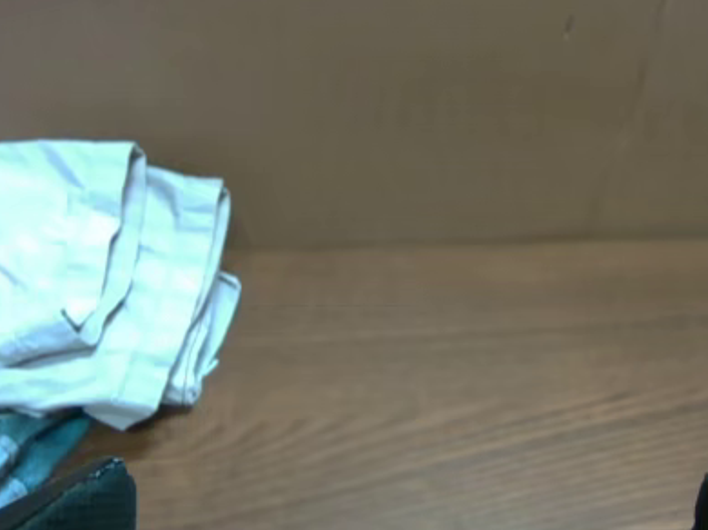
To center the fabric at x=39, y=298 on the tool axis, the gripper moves 25.7 centimetres left and 11.2 centimetres down.
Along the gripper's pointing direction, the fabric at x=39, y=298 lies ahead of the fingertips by 28.1 centimetres.
